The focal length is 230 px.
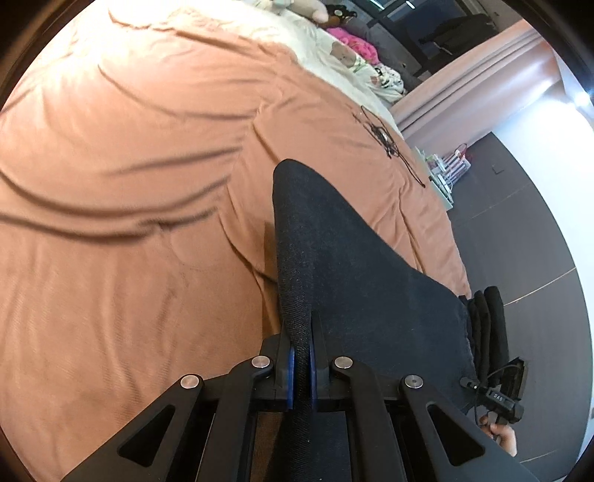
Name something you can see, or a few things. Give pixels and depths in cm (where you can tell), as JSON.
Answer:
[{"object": "orange-brown bed sheet", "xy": [130, 185], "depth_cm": 15.0}, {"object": "tangled black cord", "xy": [382, 137]}]

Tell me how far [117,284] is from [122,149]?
13.3 centimetres

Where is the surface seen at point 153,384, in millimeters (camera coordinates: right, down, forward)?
(-93, 83, 108)

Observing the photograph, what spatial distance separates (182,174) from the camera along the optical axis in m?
0.189

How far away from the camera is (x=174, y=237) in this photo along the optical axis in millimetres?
163

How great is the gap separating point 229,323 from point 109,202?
13.7cm

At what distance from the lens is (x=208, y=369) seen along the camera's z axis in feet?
0.450

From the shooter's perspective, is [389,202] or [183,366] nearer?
[183,366]

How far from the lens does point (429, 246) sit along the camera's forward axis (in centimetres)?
49.4

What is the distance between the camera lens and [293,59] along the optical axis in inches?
19.60

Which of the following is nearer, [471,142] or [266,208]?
[266,208]

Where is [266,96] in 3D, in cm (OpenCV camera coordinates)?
(-5.6, -28.3, 33.0)

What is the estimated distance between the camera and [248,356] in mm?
160

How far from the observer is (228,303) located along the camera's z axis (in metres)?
0.170

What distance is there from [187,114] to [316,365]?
29.4cm

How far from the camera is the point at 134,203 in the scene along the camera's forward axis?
145 mm

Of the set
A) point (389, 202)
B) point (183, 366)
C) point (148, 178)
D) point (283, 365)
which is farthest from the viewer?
point (389, 202)

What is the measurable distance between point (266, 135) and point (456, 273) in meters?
0.647
